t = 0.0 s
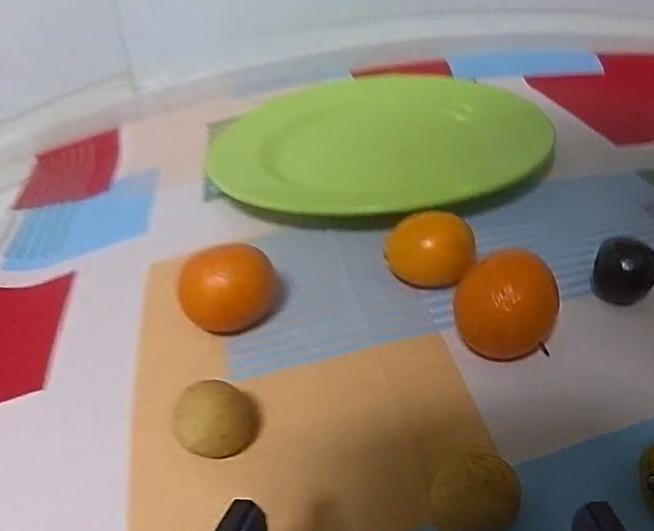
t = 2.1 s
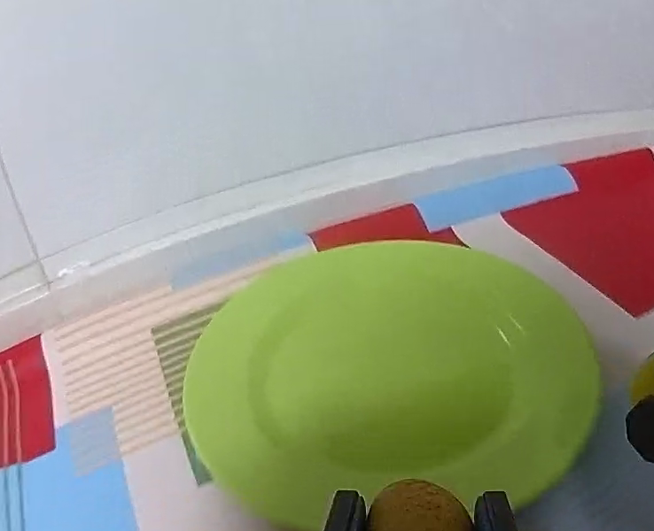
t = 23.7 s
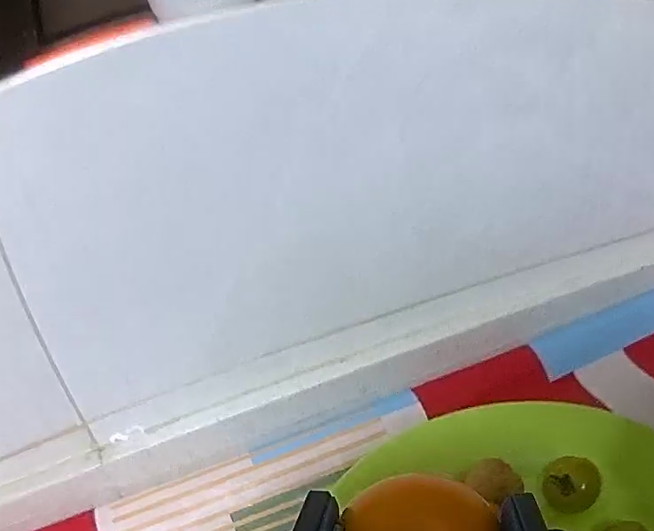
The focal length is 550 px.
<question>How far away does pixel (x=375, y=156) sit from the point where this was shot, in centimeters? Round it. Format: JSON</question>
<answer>{"result_cm": 28}</answer>
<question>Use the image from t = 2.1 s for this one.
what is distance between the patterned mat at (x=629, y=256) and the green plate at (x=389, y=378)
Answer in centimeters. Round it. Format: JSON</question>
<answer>{"result_cm": 22}</answer>
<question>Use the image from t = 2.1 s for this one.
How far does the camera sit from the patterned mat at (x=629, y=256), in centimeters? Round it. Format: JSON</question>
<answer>{"result_cm": 36}</answer>
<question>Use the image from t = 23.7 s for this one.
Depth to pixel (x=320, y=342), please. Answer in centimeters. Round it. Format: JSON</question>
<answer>{"result_cm": 31}</answer>
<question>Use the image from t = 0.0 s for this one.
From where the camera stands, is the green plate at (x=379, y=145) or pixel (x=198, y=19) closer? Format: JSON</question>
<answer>{"result": "green plate at (x=379, y=145)"}</answer>
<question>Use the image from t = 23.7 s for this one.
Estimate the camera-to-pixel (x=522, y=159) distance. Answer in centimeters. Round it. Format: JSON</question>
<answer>{"result_cm": 31}</answer>
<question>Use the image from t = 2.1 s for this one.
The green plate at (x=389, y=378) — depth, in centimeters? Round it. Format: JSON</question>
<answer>{"result_cm": 28}</answer>
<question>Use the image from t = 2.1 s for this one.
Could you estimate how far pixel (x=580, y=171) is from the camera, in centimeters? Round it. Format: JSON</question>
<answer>{"result_cm": 46}</answer>
